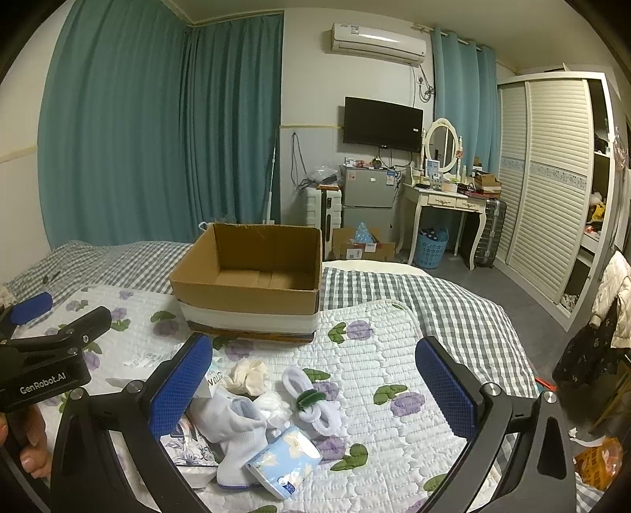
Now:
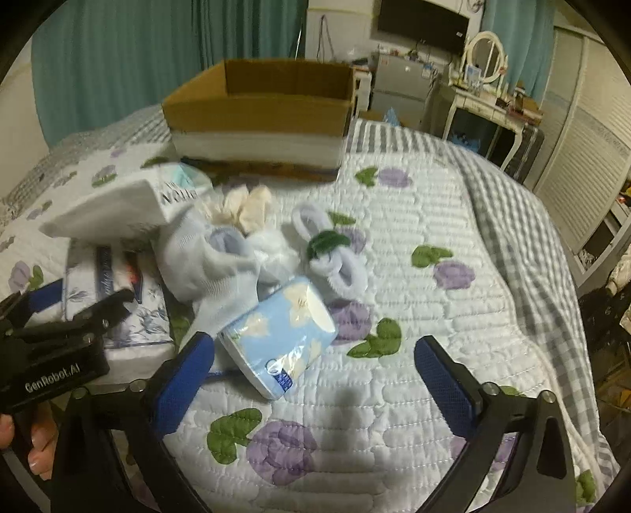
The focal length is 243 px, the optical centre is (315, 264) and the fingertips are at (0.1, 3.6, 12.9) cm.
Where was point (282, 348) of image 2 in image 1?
[286, 470]
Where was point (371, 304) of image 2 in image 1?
[344, 436]
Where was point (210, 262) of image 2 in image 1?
[235, 423]
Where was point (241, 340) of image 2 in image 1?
[262, 468]
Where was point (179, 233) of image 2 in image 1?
[211, 402]
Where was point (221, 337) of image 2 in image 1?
[248, 466]
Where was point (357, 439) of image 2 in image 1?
out of view
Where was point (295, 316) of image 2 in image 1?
[293, 452]
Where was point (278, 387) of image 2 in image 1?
[286, 492]
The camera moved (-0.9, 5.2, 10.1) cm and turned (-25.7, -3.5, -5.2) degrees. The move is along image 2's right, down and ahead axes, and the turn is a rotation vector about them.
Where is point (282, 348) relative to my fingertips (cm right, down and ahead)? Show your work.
In image 1: (286, 470)
Lens distortion: too large to triangulate
Depth: about 14.0 cm
Right of the camera: about -2.0 cm
Down from the camera: about 5.0 cm
From the fingertips = (right, down, depth) - fingertips = (-2.0, 5.0, 14.0) - (0.1, 3.6, 12.9) = (-2.1, 1.4, 1.1) cm
If I closed now, would that point be between the fingertips? maybe
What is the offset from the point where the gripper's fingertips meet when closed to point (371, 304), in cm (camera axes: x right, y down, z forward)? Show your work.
In image 1: (344, 436)
Lens distortion: significant, but it mostly cancels in the depth
Without the rotation = (344, 436) rotated by (25.7, 3.5, 5.2) degrees = (344, 308)
Parallax in x = 344 - 371 = -27 px
Pixels from centre = 344 - 315 = 29 px
Depth = (focal length * move right - pixels from centre * move ahead) / parallax = (243 * (-0.9) - 29 * 10.1) / (-27) = (-218.7 - 292.9) / (-27) = -511.6 / (-27) = 18.9 cm
Right of the camera = (x - centre x) * depth / focal length = (371 - 315) * 18.9 / 243 = 4.4 cm
Down from the camera = (y - centre y) * depth / focal length = (304 - 264) * 18.9 / 243 = 3.1 cm
From the fingertips = (right, down, depth) - fingertips = (4.4, 3.1, 18.9) - (0.1, 3.6, 12.9) = (4.3, -0.5, 6.0) cm
If I closed now, would that point be between the fingertips? no
